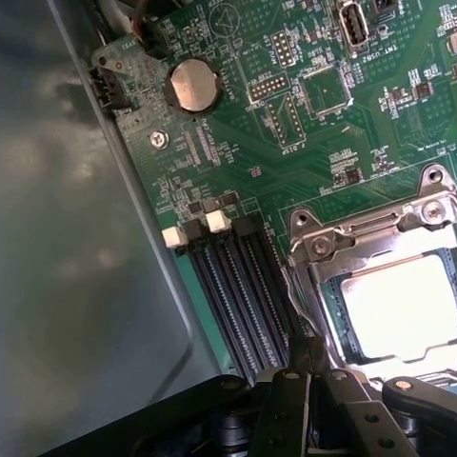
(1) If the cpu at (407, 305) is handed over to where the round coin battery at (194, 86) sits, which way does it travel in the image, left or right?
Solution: left
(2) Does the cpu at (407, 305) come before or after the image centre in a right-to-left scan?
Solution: before
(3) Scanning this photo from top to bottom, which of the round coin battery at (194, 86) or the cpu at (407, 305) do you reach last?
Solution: the cpu
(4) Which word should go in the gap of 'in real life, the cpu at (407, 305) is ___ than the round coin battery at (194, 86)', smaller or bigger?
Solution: bigger
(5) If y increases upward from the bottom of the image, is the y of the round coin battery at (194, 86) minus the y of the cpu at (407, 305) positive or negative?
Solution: positive
